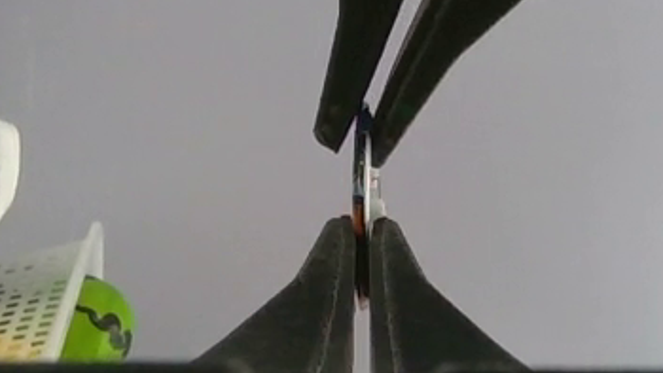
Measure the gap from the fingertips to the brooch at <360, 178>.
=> 1.4 cm
